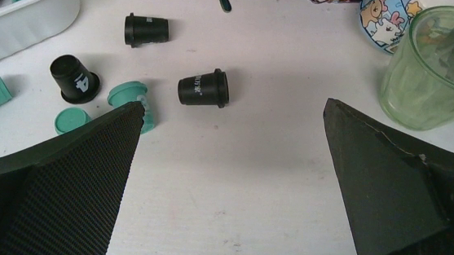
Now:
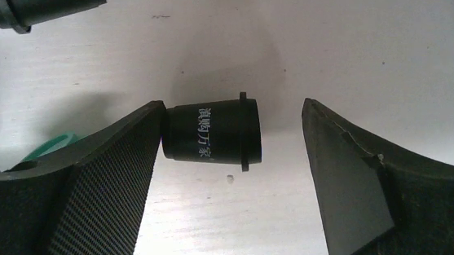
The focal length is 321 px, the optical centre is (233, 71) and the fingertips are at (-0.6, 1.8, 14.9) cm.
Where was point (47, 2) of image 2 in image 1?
[146, 33]
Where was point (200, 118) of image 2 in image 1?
[197, 80]
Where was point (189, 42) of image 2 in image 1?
[202, 61]
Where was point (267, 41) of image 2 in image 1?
[242, 63]
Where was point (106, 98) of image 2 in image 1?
[157, 81]
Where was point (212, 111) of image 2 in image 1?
[201, 77]
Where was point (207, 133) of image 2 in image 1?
[199, 85]
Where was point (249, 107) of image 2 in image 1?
[221, 75]
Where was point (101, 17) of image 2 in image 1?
[164, 48]
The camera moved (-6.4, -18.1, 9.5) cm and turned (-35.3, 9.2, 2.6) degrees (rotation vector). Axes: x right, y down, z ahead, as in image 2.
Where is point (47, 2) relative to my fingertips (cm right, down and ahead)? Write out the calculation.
Match in image 1: (146, 33)
Lens distortion: small
Without the rotation = (146, 33) rotated by (35.3, -9.2, -2.6) degrees = (35, -225)
Parallax in y = -225 − 2 = -227 px
Pixels from centre = -225 − 71 = -296 px
Depth = (focal length × move down − pixels from centre × move ahead) ÷ parallax = (321 × (-18.1) − (-296) × 9.5) ÷ (-227) = (-5810.1 − (-2812)) ÷ (-227) = -2998.1 ÷ (-227) = 13.2 cm
Right of the camera = (x − centre x) × depth ÷ focal length = (47 − 233) × 13.2 ÷ 321 = -7.6 cm
Down from the camera = (y − centre y) × depth ÷ focal length = (2 − 71) × 13.2 ÷ 321 = -2.8 cm
From the fingertips = (right, down, depth) − fingertips = (-7.6, -2.8, 13.2) − (-0.6, 1.8, 14.9) = (-7.0, -4.6, -1.7) cm
Would the fingertips close on that exact spot? no
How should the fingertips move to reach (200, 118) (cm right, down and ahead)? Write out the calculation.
Match in image 1: (197, 80)
Lens distortion: small
Without the rotation = (197, 80) rotated by (35.3, -9.2, -2.6) degrees = (124, -144)
Parallax in y = -144 − 118 = -262 px
Pixels from centre = -144 − 71 = -215 px
Depth = (focal length × move down − pixels from centre × move ahead) ÷ parallax = (321 × (-18.1) − (-215) × 9.5) ÷ (-262) = (-5810.1 − (-2042.5)) ÷ (-262) = -3767.6 ÷ (-262) = 14.4 cm
Right of the camera = (x − centre x) × depth ÷ focal length = (200 − 233) × 14.4 ÷ 321 = -1.5 cm
Down from the camera = (y − centre y) × depth ÷ focal length = (118 − 71) × 14.4 ÷ 321 = 2.1 cm
From the fingertips = (right, down, depth) − fingertips = (-1.5, 2.1, 14.4) − (-0.6, 1.8, 14.9) = (-0.9, 0.3, -0.5) cm
Would the fingertips close on that exact spot? yes
